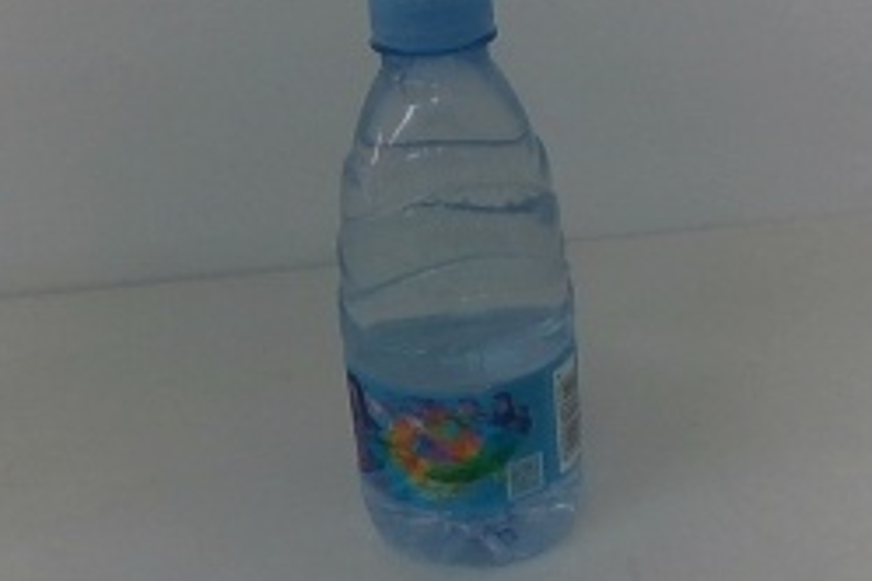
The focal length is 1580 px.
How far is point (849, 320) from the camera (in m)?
0.570
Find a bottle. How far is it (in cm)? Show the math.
Position in the image: (453, 243)
Edge pixels: (341, 272), (565, 258)
Apparent size = √((565 - 341)² + (272 - 258)²) = 224 px
Physical size ≈ 6.0 cm
Depth = focal length · physical size / apparent size = 1580 · 6.0 / 224 = 42.3 cm
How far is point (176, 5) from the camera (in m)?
0.620
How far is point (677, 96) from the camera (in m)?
0.634
